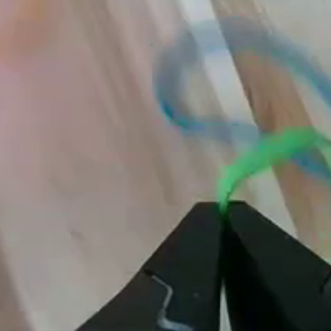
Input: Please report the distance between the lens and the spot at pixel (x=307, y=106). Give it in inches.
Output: Depth: 6.3 inches.
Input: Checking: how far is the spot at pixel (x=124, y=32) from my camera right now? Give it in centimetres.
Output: The camera is 16.6 centimetres from the spot at pixel (x=124, y=32).
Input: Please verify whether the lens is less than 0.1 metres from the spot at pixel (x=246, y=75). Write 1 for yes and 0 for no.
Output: 0
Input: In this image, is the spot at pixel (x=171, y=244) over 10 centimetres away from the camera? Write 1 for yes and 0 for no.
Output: 0
